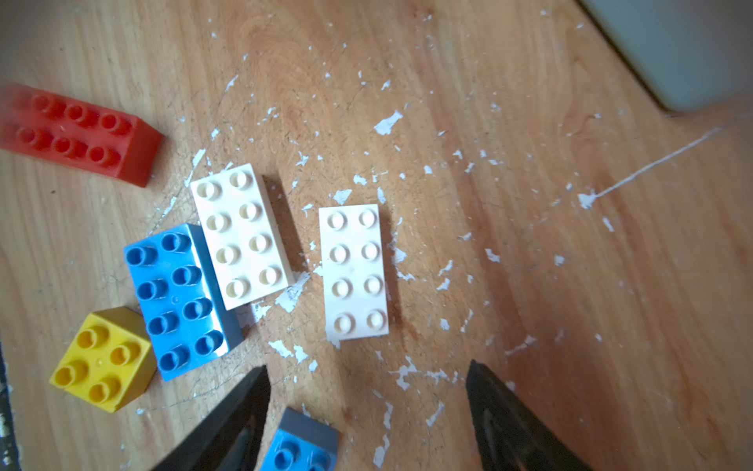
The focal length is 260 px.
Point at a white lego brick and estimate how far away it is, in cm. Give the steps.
Position in the image: (239, 224)
Endpoints: (222, 172), (260, 297)
Size in the image = sqrt((260 - 222)^2 + (297 - 172)^2) = 131 px
True size: about 6.5 cm
Depth = focal length * true size / size in the image = 260 * 6.5 / 131 = 12.9 cm
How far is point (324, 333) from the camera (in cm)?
15.3
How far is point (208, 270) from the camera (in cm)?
13.7
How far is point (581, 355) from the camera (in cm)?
16.6
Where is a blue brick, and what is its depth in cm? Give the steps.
Position in the image: (194, 331)
Endpoints: (154, 235), (205, 363)
Size in the image = sqrt((205 - 154)^2 + (363 - 235)^2) = 138 px
True size: about 6.5 cm
Depth = focal length * true size / size in the image = 260 * 6.5 / 138 = 12.2 cm
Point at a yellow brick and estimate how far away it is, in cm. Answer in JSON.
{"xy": [106, 368], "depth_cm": 12.3}
